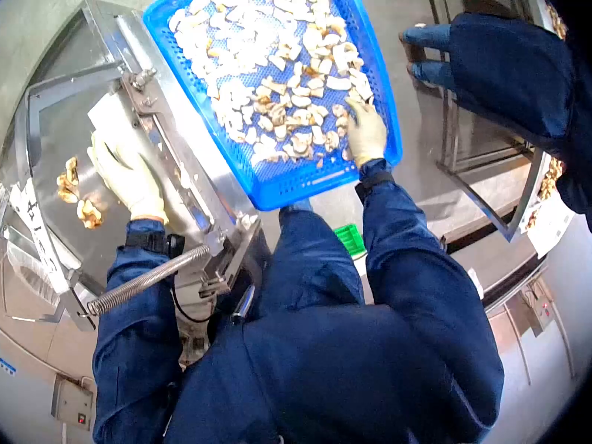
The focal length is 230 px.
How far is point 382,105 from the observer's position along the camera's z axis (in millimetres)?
476

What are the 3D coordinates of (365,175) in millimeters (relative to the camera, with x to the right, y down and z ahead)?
(140, -92, 435)

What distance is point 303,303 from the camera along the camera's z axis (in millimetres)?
347

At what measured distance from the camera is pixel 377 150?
0.448 m

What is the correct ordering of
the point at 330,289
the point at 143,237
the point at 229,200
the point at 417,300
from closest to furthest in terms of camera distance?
the point at 417,300, the point at 143,237, the point at 330,289, the point at 229,200

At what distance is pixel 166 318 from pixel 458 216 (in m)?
2.053

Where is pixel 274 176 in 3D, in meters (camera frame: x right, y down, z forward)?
(-0.060, -0.125, 0.626)

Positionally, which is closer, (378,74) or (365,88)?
(378,74)

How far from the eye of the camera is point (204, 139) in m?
0.365

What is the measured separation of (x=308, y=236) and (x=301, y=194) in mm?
110

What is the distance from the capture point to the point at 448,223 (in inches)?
62.78

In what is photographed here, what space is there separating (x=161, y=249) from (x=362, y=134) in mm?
432

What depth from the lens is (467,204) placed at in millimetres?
1481

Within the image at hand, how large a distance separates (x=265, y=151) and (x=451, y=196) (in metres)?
1.386

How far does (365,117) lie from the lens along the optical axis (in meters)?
0.430

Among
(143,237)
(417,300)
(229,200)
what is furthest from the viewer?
(229,200)

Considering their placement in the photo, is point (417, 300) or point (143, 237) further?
point (143, 237)

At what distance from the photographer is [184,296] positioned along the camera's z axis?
143.9 cm

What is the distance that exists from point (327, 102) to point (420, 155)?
3.193 feet

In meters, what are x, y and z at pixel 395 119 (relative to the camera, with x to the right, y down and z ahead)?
(0.235, -0.232, 0.451)

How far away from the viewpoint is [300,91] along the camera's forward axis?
471 millimetres

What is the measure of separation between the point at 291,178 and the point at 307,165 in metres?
0.058
